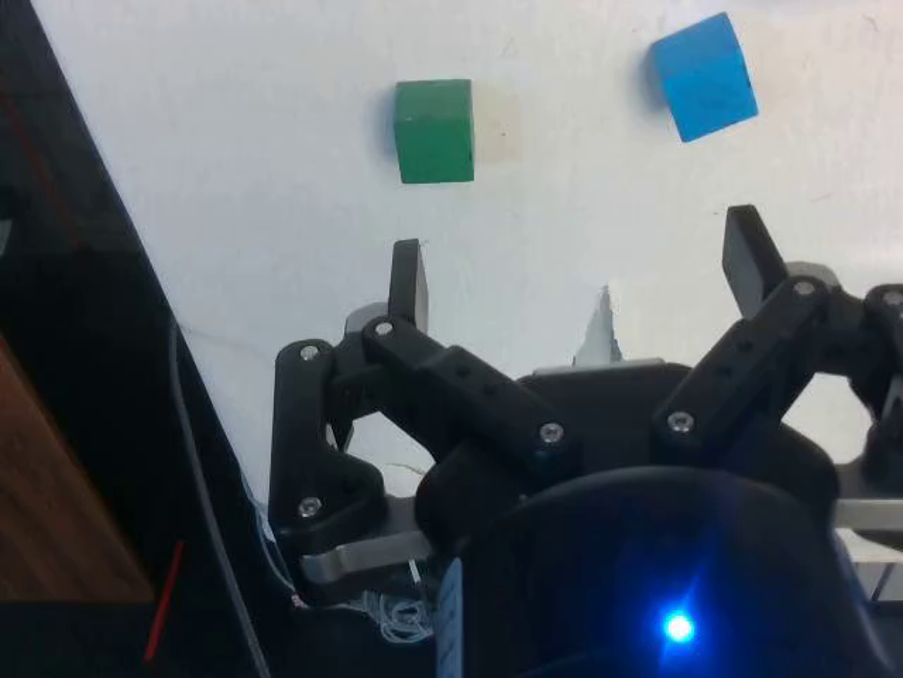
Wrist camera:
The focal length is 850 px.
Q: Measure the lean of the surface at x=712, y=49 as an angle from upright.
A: Approx. 2°.
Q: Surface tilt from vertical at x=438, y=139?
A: Approx. 88°.
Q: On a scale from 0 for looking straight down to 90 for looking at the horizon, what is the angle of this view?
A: Approx. 45°.
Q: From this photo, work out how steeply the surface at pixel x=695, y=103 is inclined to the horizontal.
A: Approx. 1°.
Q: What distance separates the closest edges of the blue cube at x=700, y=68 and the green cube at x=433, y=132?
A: Approx. 11 cm.
